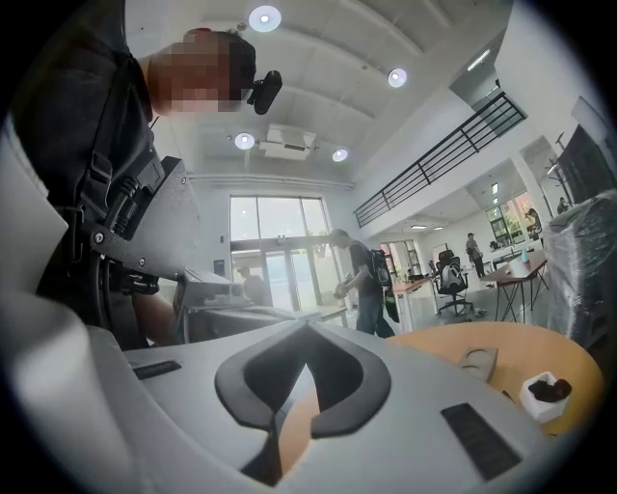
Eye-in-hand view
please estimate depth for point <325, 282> 6.08 m
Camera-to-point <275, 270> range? 5.43 m
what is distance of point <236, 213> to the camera 5.41 m
